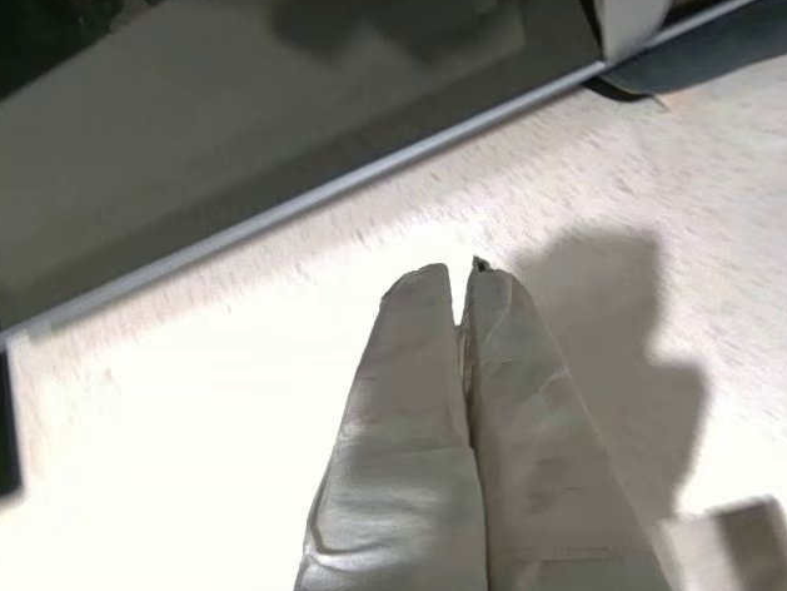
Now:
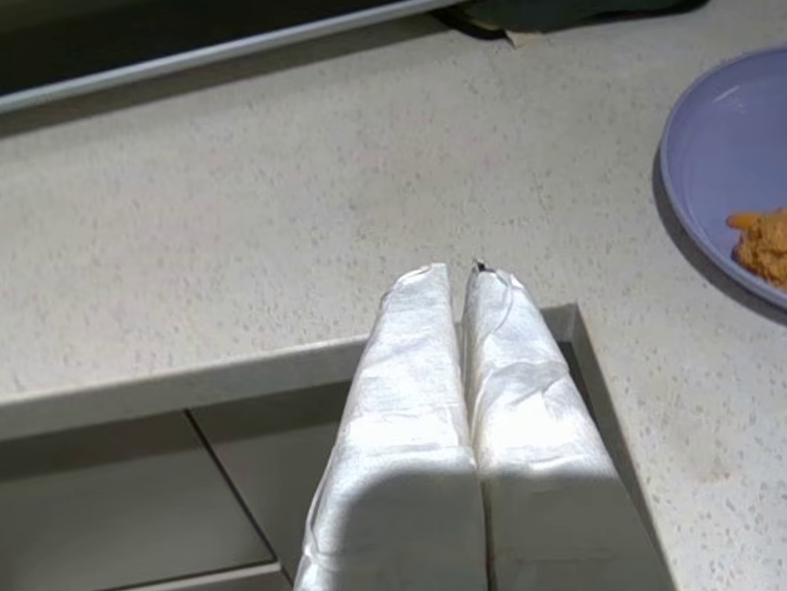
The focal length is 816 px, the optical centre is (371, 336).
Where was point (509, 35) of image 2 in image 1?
[659, 97]
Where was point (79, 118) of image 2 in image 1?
[175, 271]
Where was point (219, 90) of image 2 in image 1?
[320, 216]
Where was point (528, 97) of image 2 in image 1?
[692, 194]
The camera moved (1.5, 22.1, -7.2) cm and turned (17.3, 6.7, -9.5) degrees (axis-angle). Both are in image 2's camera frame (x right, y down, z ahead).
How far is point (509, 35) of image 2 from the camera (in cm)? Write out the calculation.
Match in image 1: (659, 97)
Lens distortion: small
With the camera's turn undone = (659, 97) rotated by (-17.3, -6.7, 9.5) degrees = (561, 392)
Parallax in y = 392 − 35 = 357 px
Pixels from centre = 392 − 336 = 56 px
Depth = (focal length × move down − pixels from centre × move ahead) / parallax = (816 × 22.1 − 56 × (-7.2)) / 357 = (18033.6 − (-403.2)) / 357 = 18436.8 / 357 = 51.6 cm
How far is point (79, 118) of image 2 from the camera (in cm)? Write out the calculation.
Match in image 1: (175, 271)
Lens distortion: small
With the camera's turn undone = (175, 271) rotated by (-17.3, -6.7, 9.5) degrees = (60, 480)
Parallax in y = 480 − 118 = 362 px
Pixels from centre = 480 − 336 = 144 px
Depth = (focal length × move down − pixels from centre × move ahead) / parallax = (816 × 22.1 − 144 × (-7.2)) / 362 = (18033.6 − (-1036.8)) / 362 = 19070.4 / 362 = 52.7 cm
